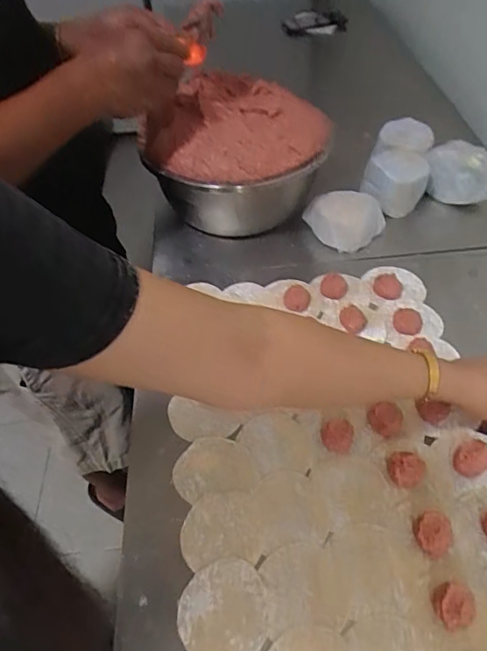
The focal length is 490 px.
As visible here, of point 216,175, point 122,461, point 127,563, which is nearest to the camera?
point 127,563

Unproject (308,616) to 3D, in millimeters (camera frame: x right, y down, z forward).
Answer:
(56, 251, 426)

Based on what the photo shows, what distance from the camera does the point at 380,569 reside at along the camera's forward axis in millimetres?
447

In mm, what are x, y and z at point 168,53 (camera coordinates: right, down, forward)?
(-89, -321, 584)

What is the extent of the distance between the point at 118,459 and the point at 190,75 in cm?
71.6

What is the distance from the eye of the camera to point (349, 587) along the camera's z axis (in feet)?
1.44

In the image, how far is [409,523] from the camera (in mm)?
470

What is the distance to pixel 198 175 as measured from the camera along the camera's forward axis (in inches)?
26.20

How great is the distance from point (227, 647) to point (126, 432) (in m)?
0.59

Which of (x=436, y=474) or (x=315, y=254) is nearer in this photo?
(x=436, y=474)

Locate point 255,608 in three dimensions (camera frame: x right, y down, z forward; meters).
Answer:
(0.010, 0.248, 0.433)

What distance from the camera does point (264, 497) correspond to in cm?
50.1

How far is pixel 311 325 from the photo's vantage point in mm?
392

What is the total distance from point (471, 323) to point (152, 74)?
54.4 cm

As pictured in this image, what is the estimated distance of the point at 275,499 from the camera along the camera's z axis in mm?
499

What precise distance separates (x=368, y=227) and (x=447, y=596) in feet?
1.52

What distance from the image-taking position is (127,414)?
0.93 metres

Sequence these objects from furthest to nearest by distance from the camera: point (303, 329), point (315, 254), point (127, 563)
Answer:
1. point (315, 254)
2. point (127, 563)
3. point (303, 329)

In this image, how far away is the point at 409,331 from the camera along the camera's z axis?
60.4 centimetres

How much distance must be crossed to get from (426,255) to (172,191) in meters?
0.39

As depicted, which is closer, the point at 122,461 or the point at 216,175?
the point at 216,175

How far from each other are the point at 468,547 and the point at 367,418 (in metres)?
0.15

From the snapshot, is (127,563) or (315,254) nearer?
(127,563)
